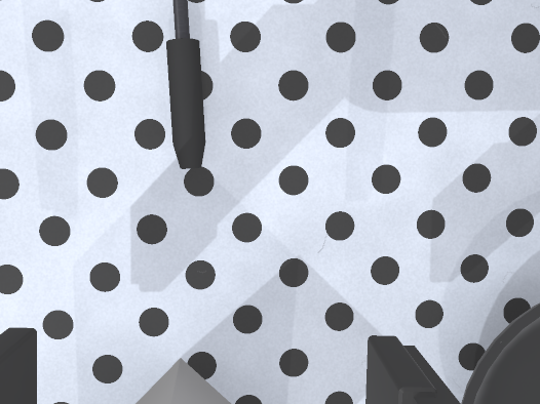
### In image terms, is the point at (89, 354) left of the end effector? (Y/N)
Y

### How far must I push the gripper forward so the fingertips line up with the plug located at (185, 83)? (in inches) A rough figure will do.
Still 1 inch.

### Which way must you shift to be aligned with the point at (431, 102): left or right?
The answer is right.

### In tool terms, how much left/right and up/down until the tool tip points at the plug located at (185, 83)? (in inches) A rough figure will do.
The offset is 0 inches to the left and 3 inches up.

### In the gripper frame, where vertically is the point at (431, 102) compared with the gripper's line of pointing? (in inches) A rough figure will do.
3 inches up relative to the gripper axis.

